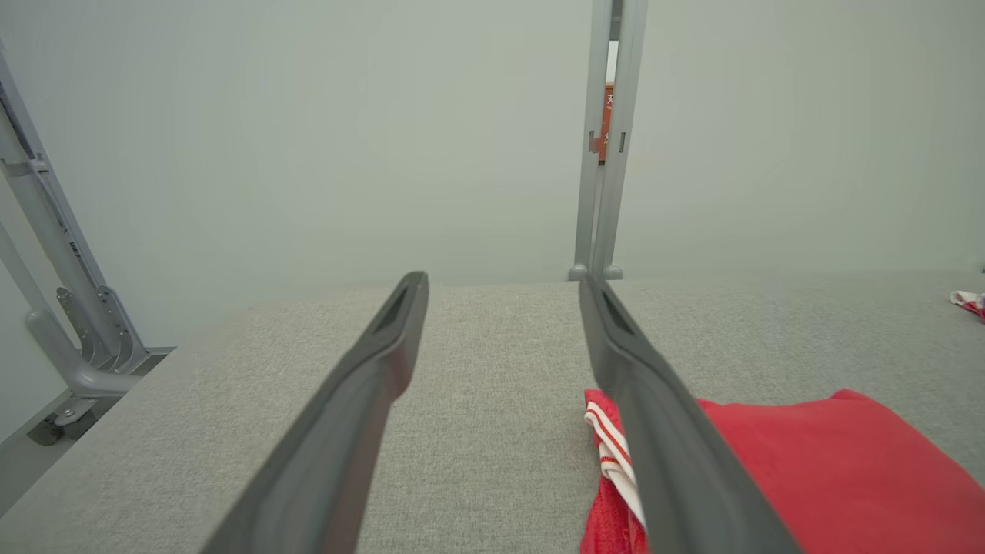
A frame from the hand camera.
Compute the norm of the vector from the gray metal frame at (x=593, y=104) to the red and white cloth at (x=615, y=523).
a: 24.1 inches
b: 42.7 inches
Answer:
a
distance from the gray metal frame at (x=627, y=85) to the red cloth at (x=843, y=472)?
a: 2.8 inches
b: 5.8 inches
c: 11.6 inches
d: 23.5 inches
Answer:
d
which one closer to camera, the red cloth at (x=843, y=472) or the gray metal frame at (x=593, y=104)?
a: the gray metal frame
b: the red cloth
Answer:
b
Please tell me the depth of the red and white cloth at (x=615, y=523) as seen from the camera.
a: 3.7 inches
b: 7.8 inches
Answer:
b
